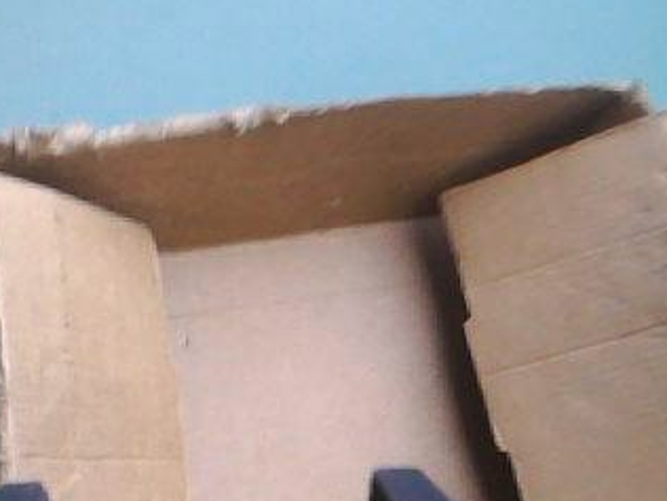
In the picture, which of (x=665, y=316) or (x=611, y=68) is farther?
(x=611, y=68)

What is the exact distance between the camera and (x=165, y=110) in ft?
1.618

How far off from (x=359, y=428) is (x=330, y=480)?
2.8 cm

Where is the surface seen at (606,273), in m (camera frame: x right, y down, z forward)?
(0.108, 0.010, 0.435)

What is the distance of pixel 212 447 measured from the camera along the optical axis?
446 mm

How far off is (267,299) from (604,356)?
14.6 cm

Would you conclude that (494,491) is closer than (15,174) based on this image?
No

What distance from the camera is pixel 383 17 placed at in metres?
0.555

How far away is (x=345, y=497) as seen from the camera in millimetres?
462

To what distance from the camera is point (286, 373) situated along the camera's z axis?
47.0 centimetres

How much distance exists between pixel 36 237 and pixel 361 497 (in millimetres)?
206

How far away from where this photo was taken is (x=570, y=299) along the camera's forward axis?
443 millimetres

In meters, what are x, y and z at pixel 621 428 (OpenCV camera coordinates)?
(0.112, 0.070, 0.428)

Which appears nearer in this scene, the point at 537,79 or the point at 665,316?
the point at 665,316

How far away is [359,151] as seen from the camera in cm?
40.7

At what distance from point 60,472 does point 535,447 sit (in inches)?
8.43

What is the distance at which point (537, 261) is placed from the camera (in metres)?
0.453

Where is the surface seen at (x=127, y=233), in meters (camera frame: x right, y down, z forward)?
(-0.079, -0.007, 0.396)

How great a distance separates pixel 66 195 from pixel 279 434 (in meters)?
0.156

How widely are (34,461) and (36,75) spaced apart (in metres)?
0.230

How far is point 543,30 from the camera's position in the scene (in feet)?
1.936
